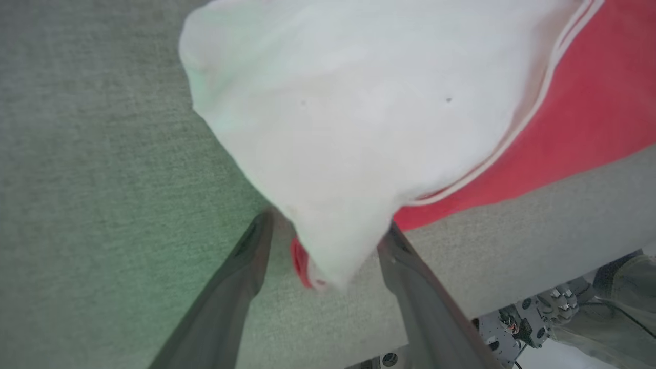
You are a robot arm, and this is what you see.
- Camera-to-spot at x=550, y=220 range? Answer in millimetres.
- around 179 millimetres
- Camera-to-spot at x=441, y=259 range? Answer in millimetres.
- around 156 millimetres
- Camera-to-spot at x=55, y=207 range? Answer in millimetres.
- around 89 millimetres
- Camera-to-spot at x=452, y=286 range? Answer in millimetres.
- around 167 millimetres
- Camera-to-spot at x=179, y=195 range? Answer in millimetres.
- around 99 millimetres
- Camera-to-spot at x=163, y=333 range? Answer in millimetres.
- around 112 millimetres
